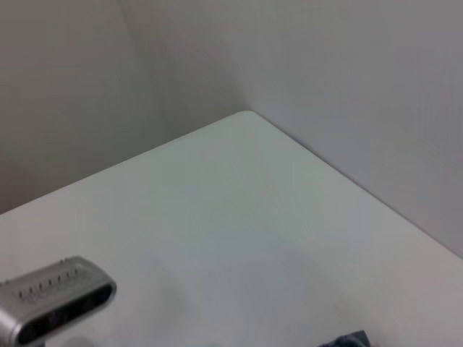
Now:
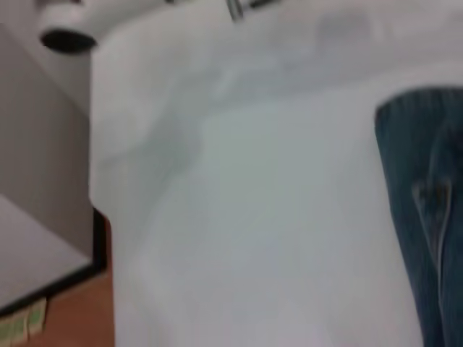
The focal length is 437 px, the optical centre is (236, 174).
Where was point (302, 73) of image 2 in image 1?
[137, 314]
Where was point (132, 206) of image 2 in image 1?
out of view
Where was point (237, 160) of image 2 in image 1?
out of view
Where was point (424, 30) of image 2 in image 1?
[235, 281]
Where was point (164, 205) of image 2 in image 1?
out of view
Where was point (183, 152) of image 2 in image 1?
out of view
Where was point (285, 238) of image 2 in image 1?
out of view
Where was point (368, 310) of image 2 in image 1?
out of view
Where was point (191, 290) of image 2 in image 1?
out of view
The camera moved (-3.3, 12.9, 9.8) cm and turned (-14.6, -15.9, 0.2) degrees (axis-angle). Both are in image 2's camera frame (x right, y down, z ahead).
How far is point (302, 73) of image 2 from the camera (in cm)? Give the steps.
In image 1: (137, 314)
Lens distortion: small
Without the rotation = (137, 314) rotated by (14.6, 15.9, -0.2) degrees = (262, 196)
Disparity in y = 196 − 73 = 123 px
Pixels from centre = 196 − 174 = 22 px
Depth = (focal length × move down − pixels from centre × move ahead) / disparity = (437 × 12.9 − 22 × 9.8) / 123 = (5637.3 − 215.6) / 123 = 5421.7 / 123 = 44.1 cm
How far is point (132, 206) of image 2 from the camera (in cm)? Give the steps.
In image 1: out of view, so can't triangulate
Estimated depth ≈ 41.7 cm
